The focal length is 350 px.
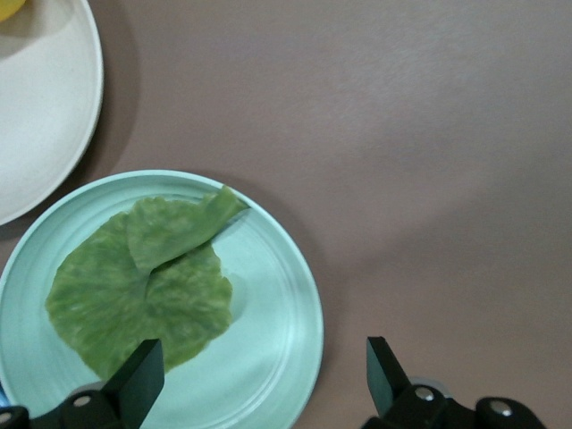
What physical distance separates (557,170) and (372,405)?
7.95 inches

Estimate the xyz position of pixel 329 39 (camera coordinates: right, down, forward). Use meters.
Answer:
(0.027, -0.114, 0.223)

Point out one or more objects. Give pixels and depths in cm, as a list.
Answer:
- lettuce (143,281): 20.9 cm
- mint plate (278,314): 21.8 cm

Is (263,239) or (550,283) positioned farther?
(550,283)

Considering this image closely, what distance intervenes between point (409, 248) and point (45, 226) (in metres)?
0.224

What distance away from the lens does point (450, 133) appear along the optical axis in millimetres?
227

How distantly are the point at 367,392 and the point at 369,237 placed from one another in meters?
0.106

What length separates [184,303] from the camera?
0.211 metres

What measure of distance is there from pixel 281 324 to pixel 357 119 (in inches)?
5.56

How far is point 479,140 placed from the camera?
22.8 centimetres

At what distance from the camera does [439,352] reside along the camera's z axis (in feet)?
0.769

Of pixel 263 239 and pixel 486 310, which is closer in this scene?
pixel 263 239

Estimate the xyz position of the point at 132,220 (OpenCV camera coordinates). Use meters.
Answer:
(-0.092, 0.003, 0.204)

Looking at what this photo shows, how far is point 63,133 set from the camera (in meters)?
0.212

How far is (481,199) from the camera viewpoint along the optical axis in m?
0.230

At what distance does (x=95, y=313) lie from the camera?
0.208 m

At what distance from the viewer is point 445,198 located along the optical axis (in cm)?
22.9
